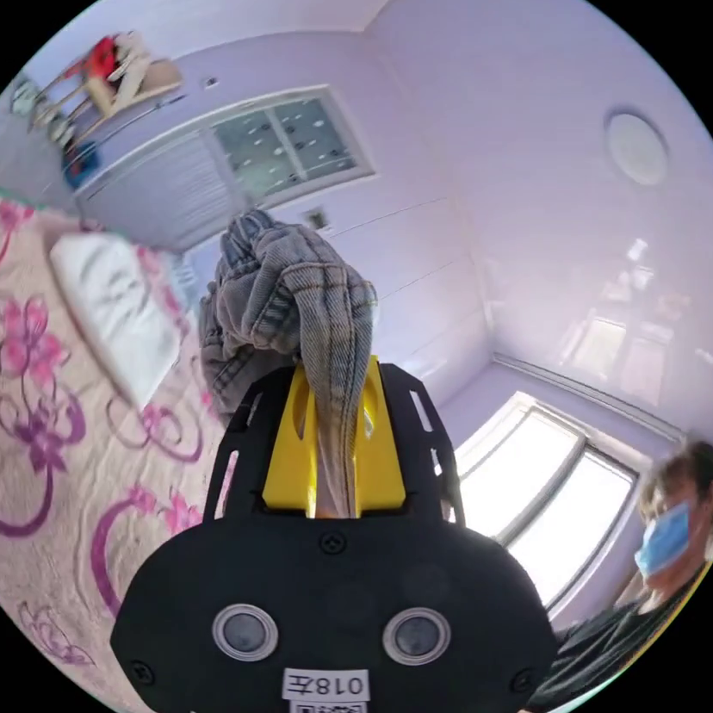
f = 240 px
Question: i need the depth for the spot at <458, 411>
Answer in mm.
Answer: Roughly 2636 mm from the viewpoint.

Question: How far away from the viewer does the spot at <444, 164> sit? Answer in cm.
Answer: I'd say 187.4 cm.

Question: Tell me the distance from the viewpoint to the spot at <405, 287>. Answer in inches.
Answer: Estimated at 83.9 in.

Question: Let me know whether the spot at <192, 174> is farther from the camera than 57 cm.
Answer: yes

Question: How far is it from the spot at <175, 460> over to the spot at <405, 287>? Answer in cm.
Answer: I get 210.9 cm.

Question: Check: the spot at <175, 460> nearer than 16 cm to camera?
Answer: no

